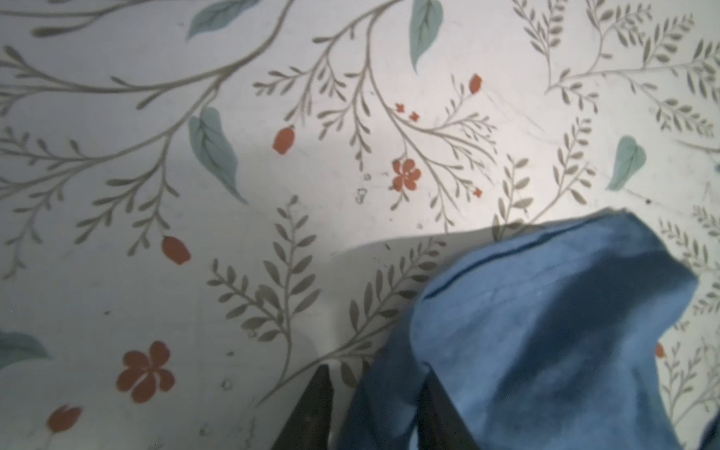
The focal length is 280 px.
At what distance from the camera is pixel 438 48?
115mm

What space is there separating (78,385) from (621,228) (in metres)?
0.22

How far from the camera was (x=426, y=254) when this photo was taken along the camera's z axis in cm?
11.0

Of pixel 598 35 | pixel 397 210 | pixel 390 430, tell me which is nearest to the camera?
pixel 390 430

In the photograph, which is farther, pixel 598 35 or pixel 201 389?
pixel 598 35

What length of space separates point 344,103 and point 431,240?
0.201 ft

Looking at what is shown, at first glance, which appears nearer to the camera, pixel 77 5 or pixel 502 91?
pixel 77 5

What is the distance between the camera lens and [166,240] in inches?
3.69

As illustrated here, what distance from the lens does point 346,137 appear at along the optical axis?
106mm

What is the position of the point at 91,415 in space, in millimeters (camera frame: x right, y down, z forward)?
(-81, 54, 88)

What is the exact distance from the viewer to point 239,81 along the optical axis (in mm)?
100

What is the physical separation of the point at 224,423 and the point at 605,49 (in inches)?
8.87

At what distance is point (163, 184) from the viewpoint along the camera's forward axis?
0.309 feet

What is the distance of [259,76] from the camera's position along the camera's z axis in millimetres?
101

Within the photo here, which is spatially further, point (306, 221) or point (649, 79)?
point (649, 79)

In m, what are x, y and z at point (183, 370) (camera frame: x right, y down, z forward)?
(-0.057, 0.044, 0.093)

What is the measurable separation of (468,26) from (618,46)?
0.281 feet

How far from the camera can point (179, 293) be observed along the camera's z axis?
9.4 centimetres

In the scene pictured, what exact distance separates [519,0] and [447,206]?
0.10 metres

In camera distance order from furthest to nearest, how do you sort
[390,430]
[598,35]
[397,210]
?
[598,35] → [397,210] → [390,430]

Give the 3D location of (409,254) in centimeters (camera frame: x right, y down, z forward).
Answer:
(2.0, 1.1, 10.9)

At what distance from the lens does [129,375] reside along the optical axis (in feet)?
0.30

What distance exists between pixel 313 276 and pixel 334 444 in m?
0.06
